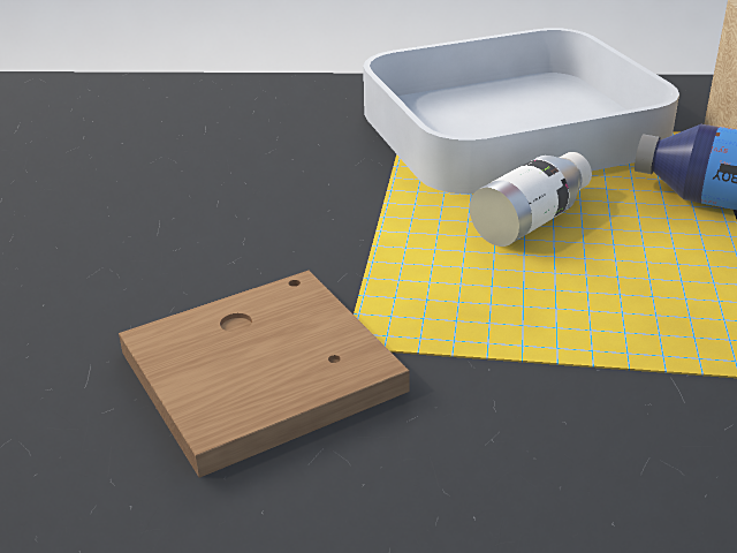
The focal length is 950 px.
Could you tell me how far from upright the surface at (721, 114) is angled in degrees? 0
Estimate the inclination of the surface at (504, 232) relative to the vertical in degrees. 0
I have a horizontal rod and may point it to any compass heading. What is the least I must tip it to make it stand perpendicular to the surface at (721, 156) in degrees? 42
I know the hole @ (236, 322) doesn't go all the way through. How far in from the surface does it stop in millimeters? 4
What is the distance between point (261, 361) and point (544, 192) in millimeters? 253
